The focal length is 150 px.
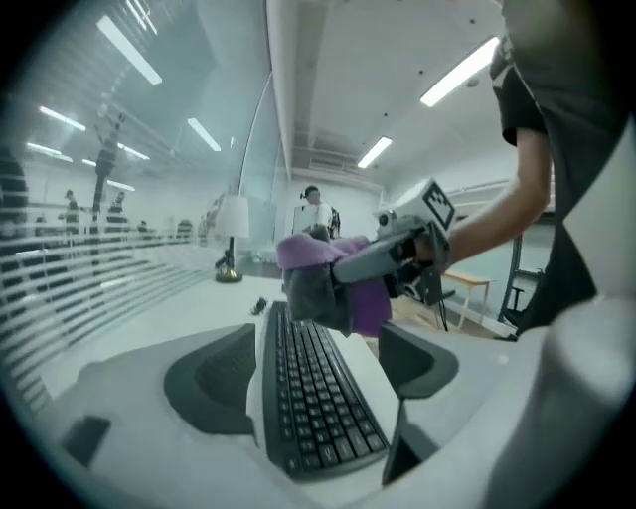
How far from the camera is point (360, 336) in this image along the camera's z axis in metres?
0.366

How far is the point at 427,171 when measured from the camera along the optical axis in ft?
9.710

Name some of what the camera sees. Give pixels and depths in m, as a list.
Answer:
- keyboard (313, 389): 0.181 m
- cloth (328, 278): 0.163 m

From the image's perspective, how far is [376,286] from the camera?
0.584ft

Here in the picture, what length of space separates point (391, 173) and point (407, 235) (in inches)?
200.89

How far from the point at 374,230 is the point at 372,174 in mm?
1738

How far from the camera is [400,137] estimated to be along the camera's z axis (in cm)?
248.1

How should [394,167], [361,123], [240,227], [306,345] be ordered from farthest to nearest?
1. [394,167]
2. [361,123]
3. [240,227]
4. [306,345]

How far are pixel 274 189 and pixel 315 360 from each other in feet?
7.628

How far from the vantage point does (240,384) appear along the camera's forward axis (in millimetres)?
61

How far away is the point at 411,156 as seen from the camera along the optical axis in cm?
300.1

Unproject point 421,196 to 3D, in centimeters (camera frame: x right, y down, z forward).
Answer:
(12.3, -6.7, 15.0)

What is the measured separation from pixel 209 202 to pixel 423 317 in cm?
291.6

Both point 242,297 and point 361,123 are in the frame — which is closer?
point 242,297

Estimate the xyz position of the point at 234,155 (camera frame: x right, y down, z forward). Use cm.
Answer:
(-49.0, -57.5, 72.7)

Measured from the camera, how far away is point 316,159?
3704 millimetres

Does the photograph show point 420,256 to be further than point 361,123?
No

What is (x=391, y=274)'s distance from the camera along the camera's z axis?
0.673ft
